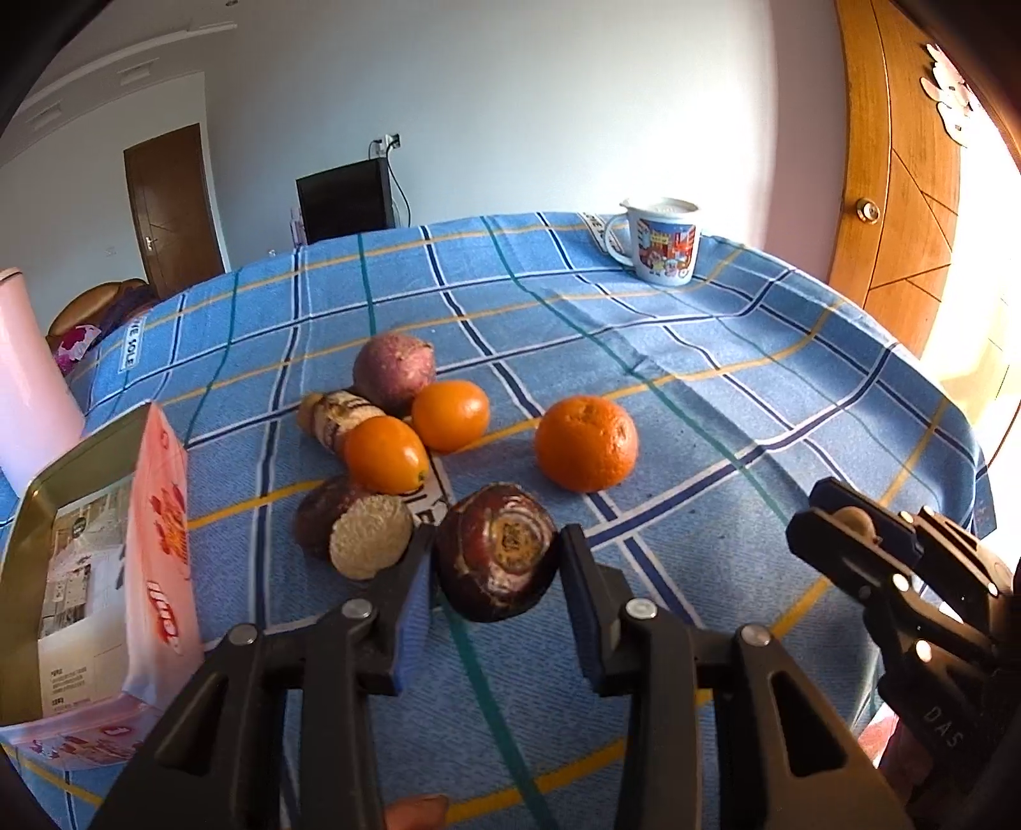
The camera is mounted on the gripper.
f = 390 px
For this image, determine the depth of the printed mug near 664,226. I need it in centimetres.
35.5 centimetres
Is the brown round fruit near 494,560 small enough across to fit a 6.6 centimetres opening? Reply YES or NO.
YES
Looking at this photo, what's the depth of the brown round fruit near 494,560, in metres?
0.101 metres
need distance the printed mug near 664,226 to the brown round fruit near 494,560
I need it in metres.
0.409 metres
